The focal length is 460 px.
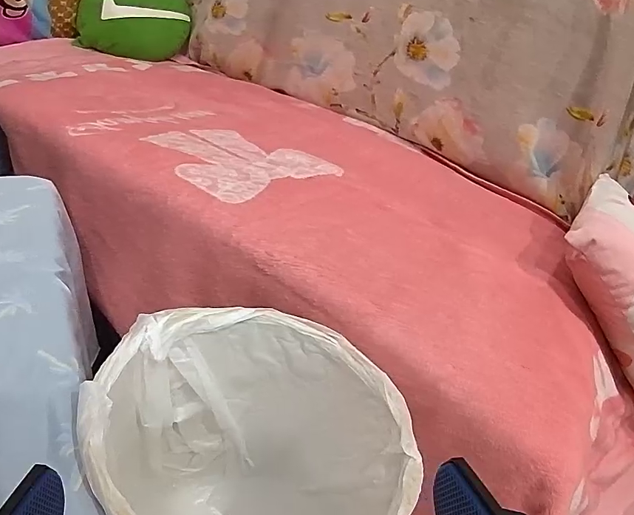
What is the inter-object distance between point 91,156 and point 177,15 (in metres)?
0.886

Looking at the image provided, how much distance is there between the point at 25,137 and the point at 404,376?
27.51 inches

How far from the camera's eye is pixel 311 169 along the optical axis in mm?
686

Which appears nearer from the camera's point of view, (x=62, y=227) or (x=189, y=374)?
(x=189, y=374)

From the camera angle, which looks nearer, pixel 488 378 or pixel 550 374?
pixel 488 378

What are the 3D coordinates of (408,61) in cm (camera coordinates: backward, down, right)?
(-96.0, -44.7, 21.6)

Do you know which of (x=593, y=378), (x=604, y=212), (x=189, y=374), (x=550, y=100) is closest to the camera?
(x=189, y=374)

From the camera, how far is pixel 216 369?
0.406 meters

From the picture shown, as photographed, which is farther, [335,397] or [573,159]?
[573,159]

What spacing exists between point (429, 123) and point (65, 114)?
747 millimetres

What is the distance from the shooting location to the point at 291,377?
0.423 m

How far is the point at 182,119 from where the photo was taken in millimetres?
746

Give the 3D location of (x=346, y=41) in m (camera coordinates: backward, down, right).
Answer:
(-1.018, -0.522, 0.084)

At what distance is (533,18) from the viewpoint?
0.776 metres

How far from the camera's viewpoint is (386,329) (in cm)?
41.5

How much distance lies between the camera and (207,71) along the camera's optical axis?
4.169ft

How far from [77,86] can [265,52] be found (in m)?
0.541

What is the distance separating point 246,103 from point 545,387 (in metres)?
0.793

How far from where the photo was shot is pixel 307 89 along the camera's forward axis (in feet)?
3.731

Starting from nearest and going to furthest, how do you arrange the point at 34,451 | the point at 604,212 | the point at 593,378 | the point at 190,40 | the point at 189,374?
the point at 34,451 < the point at 189,374 < the point at 593,378 < the point at 604,212 < the point at 190,40

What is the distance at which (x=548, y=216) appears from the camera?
2.969 feet

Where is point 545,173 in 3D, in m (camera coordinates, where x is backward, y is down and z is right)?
(-0.889, -0.197, 0.490)

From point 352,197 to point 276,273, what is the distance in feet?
0.760
